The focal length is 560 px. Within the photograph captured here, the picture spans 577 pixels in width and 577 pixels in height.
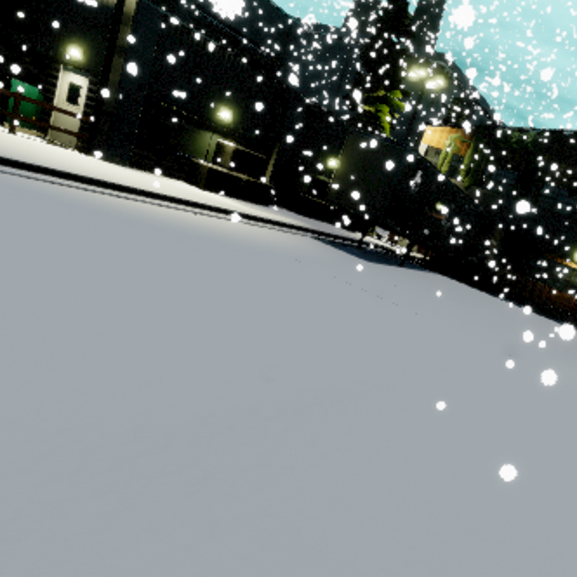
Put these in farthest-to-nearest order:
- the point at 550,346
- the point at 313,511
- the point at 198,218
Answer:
the point at 198,218
the point at 550,346
the point at 313,511

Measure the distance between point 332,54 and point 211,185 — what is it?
40985 millimetres

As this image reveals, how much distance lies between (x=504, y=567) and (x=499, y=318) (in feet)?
48.0

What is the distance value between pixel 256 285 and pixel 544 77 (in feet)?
20.1

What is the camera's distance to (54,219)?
33.2 feet

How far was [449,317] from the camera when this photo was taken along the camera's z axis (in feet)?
45.5

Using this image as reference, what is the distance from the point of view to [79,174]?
47.9 feet

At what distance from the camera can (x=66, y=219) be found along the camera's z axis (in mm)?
10447

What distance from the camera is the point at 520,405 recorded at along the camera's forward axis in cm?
767

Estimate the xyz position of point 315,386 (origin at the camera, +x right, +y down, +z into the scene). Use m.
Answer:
(0.31, 1.07, 5.92)

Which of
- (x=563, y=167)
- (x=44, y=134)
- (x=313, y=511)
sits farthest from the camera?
(x=563, y=167)

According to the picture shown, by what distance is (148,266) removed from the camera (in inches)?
351

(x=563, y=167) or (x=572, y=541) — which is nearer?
(x=572, y=541)

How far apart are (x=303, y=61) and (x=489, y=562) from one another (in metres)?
61.7

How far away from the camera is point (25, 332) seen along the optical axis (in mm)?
5182

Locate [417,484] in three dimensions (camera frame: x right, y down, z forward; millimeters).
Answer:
(1072, 1623, 4340)

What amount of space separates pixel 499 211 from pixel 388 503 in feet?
103

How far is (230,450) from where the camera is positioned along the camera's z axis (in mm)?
4064

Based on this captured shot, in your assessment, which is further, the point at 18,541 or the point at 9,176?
the point at 9,176

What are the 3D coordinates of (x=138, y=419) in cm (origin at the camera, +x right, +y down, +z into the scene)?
(-104, 97, 417)

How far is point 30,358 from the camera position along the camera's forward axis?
470 centimetres

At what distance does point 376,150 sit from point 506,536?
1797cm

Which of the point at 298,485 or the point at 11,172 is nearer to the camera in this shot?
the point at 298,485
